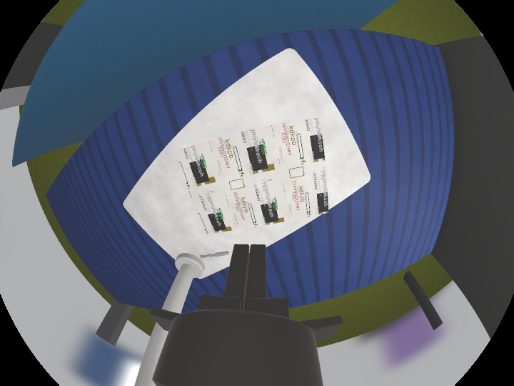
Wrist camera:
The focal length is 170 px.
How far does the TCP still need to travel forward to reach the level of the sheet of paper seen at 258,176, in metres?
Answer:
about 0.218 metres
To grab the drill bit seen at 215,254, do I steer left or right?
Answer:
left
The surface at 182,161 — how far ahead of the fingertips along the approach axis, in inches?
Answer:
about 8.6 inches
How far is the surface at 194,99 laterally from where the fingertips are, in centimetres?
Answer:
12.1 centimetres to the left
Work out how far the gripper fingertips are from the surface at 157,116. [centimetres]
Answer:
about 33.4 centimetres
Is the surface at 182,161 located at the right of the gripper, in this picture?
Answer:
no
